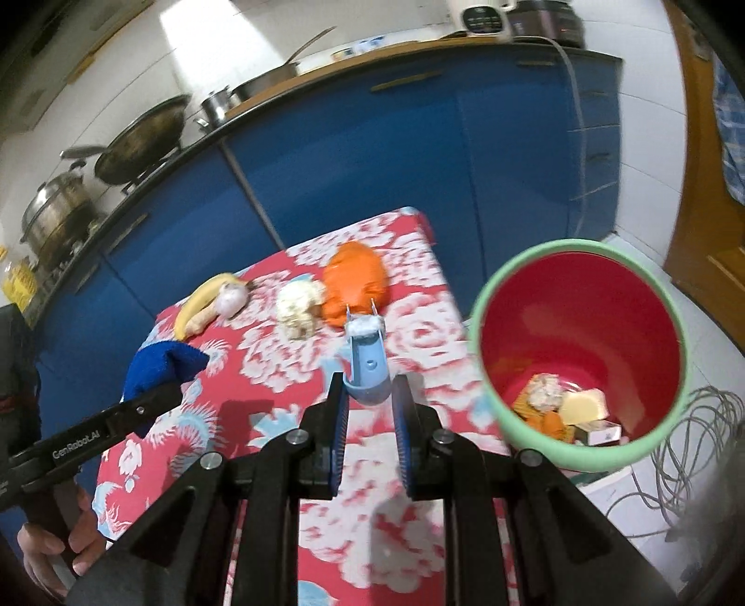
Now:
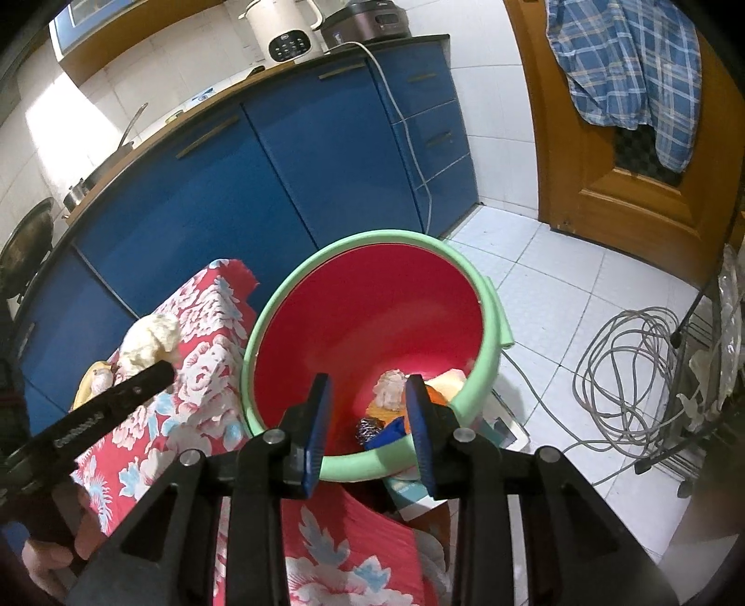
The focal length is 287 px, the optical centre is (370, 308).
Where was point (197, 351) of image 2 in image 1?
[412, 301]
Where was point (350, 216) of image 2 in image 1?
[514, 205]
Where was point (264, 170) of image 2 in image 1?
[454, 133]
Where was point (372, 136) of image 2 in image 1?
[550, 136]
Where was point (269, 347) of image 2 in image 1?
[487, 320]
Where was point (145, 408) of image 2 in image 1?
[315, 347]
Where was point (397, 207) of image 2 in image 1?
[553, 212]
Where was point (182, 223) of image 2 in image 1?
[360, 157]
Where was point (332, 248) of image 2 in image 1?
[560, 244]
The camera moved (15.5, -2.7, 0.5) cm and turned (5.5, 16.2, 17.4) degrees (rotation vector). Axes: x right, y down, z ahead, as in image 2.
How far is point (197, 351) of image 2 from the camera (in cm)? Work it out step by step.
In image 1: (412, 301)
Lens distortion: too large to triangulate
Depth ≈ 27.5 cm
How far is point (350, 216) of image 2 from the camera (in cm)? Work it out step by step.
In image 1: (514, 205)
Lens distortion: too large to triangulate
Depth ≈ 77.0 cm
